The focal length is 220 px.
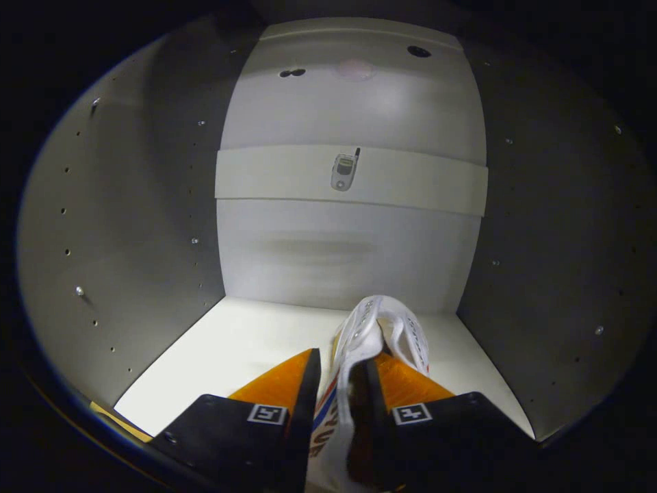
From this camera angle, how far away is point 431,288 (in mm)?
272

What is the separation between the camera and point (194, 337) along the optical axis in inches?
7.89

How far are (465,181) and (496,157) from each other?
2.26 inches

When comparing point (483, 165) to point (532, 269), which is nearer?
point (532, 269)

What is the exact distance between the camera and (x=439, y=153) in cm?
22.4

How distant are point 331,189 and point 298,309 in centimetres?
18.3

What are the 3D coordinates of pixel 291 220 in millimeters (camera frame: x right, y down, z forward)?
(-45, -37, 267)

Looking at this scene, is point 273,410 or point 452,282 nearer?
point 273,410

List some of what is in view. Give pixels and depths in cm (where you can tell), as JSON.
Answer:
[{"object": "shoe", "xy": [374, 335]}, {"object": "cabinet back panel", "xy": [340, 253], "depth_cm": 27.2}]

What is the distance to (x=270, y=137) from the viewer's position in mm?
241

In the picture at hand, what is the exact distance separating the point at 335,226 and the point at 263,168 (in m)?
0.121

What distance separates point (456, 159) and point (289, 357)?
1.039 ft

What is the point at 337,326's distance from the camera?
0.259 metres

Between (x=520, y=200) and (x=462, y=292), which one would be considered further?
(x=462, y=292)

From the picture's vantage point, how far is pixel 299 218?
0.265 metres

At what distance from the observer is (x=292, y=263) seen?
0.928ft

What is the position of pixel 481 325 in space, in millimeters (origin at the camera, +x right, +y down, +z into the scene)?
(179, 106, 204)

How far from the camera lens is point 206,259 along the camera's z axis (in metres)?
0.261
